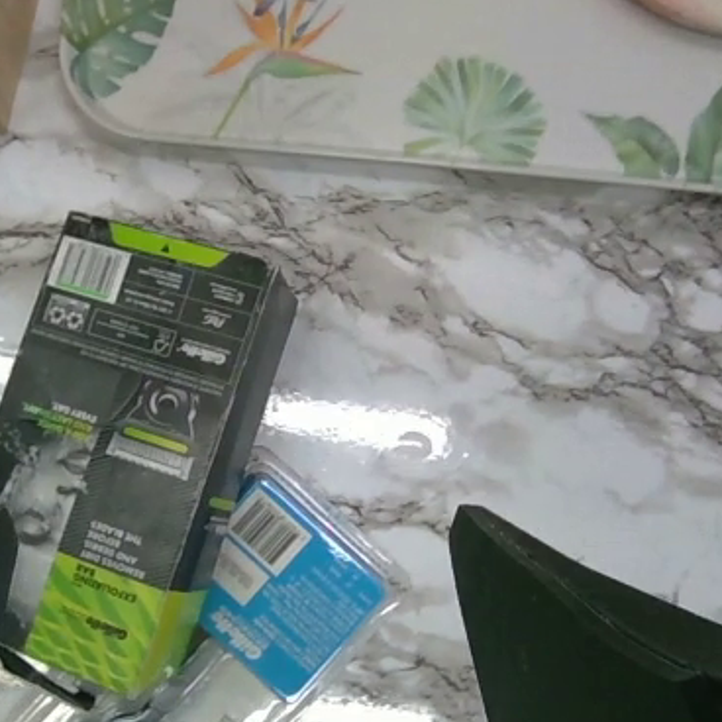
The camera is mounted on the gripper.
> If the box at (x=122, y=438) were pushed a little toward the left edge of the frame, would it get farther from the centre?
yes
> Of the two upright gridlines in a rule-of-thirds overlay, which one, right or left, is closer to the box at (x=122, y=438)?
left
